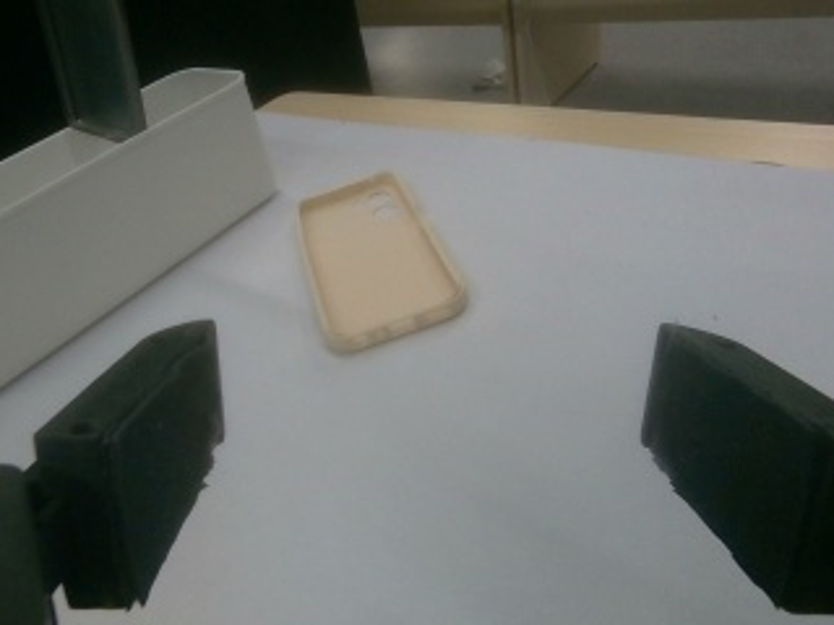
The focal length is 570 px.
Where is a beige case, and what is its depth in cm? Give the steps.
Location: (384, 277)
Endpoints: (311, 283), (436, 238)
Apparent size = √((436 − 311)² + (283 − 238)²) = 133 px
Physical size ≈ 8.5 cm
Distance from the camera = focal length × physical size / apparent size = 570 × 8.5 / 133 = 36.4 cm
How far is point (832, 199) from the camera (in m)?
0.30
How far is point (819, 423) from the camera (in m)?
0.07
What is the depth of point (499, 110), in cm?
53.2
